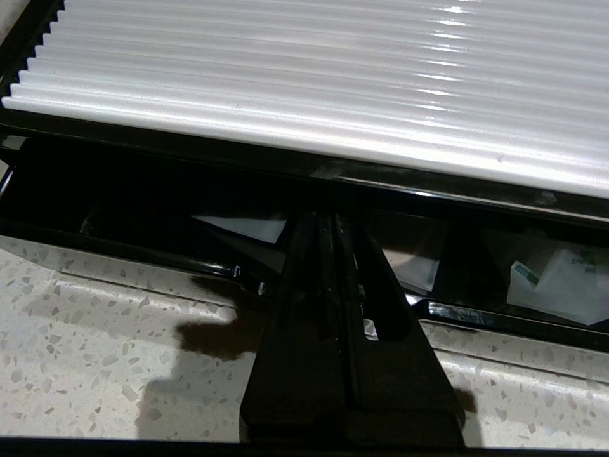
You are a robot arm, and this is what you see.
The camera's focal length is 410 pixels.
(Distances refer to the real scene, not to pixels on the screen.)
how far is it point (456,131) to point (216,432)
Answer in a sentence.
The segment joining point (456,131) and point (216,432) has a length of 12.0 centimetres.
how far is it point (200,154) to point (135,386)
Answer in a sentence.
The segment joining point (200,154) and point (135,386) has a length of 9.2 centimetres.
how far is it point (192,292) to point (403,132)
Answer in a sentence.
The segment joining point (192,292) and point (403,132) has a length of 8.1 centimetres.
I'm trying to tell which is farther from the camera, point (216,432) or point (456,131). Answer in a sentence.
When point (216,432) and point (456,131) are compared by camera distance, the farther is point (216,432).
